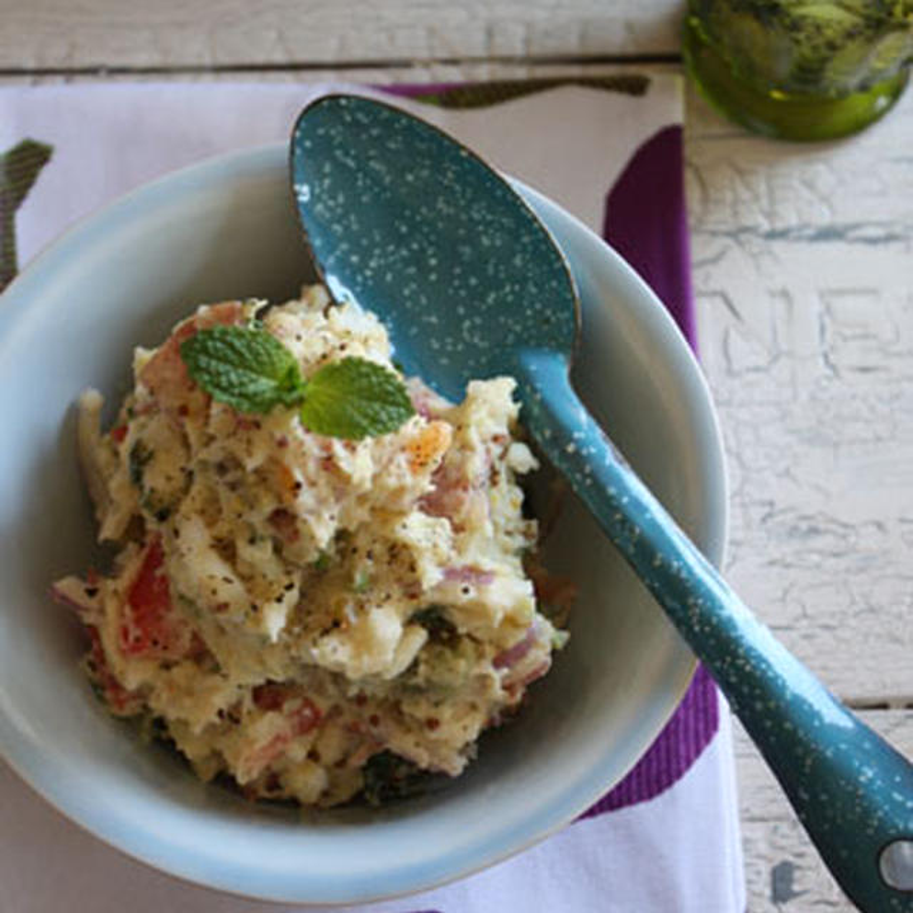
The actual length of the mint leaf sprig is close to 4.9 centimetres.
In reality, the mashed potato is 11.3 centimetres wide.
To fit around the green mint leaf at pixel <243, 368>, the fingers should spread 1.7 centimetres.
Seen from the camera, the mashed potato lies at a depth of 47.5 centimetres.
